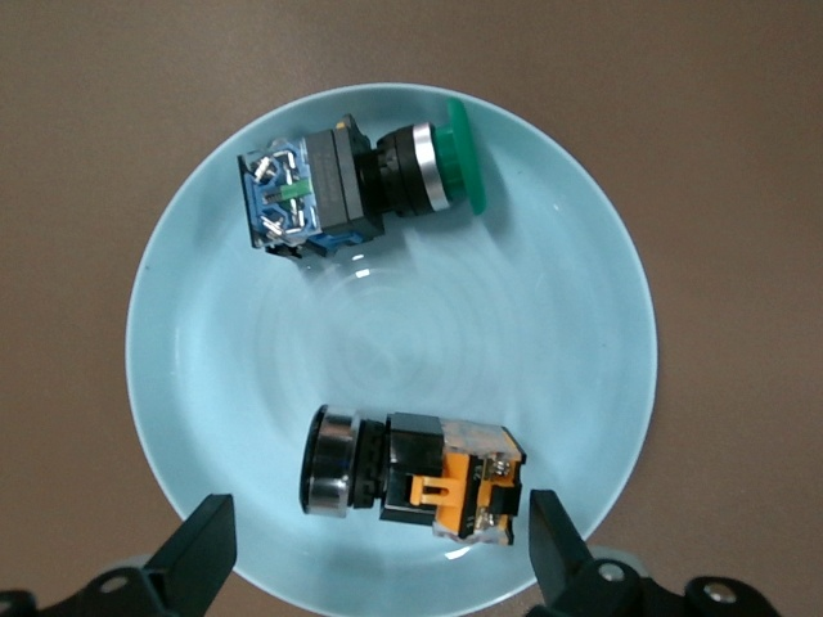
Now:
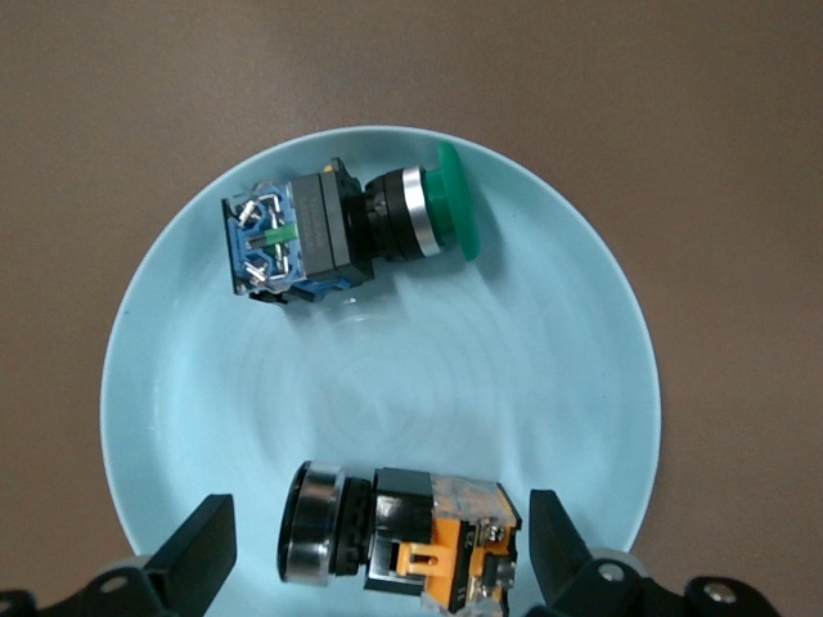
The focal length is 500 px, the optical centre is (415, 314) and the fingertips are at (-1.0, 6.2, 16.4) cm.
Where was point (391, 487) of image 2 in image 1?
[404, 427]
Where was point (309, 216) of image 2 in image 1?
[323, 171]
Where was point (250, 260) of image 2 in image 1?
[266, 214]
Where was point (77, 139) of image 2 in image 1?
[90, 99]
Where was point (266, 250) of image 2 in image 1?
[282, 204]
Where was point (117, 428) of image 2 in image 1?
[142, 377]
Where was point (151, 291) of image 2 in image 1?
[170, 246]
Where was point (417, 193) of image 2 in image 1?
[427, 149]
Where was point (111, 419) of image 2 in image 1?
[136, 369]
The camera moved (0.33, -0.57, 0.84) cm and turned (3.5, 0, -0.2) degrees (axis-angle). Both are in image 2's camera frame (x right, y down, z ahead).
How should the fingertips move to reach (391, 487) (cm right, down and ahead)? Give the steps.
Match in image 1: (404, 427)
Lens distortion: small
Without the rotation = (404, 427) rotated by (-3.5, 0, 0.2) degrees = (403, 460)
Disparity in y = 460 − 487 = -27 px
Pixels from centre = 460 − 314 = 146 px
Depth = (focal length × move down − pixels from centre × move ahead) ÷ disparity = (500 × (-0.57) − 146 × 0.84) ÷ (-27) = (-285 − 122.64) ÷ (-27) = -407.64 ÷ (-27) = 15.1 cm
Right of the camera = (x − centre x) × depth ÷ focal length = (391 − 415) × 15.1 ÷ 500 = -0.7 cm
Down from the camera = (y − centre y) × depth ÷ focal length = (487 − 314) × 15.1 ÷ 500 = 5.2 cm
From the fingertips = (right, down, depth) − fingertips = (-0.7, 5.2, 15.1) − (-1.0, 6.2, 16.4) = (0.3, -1.0, -1.3) cm
Would the fingertips close on that exact spot? maybe
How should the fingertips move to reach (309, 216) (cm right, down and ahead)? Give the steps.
Match in image 1: (323, 171)
Lens distortion: small
Without the rotation = (323, 171) rotated by (-3.5, 0, 0.2) degrees = (325, 203)
Disparity in x = 325 − 309 = 16 px
Pixels from centre = 325 − 415 = -90 px
Depth = (focal length × move right − pixels from centre × move ahead) ÷ disparity = (500 × 0.33 − (-90) × 0.84) ÷ 16 = (165 − (-75.6)) ÷ 16 = 240.6 ÷ 16 = 15.0 cm
Right of the camera = (x − centre x) × depth ÷ focal length = (309 − 415) × 15.0 ÷ 500 = -3.2 cm
Down from the camera = (y − centre y) × depth ÷ focal length = (216 − 314) × 15.0 ÷ 500 = -2.9 cm
From the fingertips = (right, down, depth) − fingertips = (-3.2, -2.9, 15.0) − (-1.0, 6.2, 16.4) = (-2.2, -9.1, -1.4) cm
Would the fingertips close on that exact spot? no
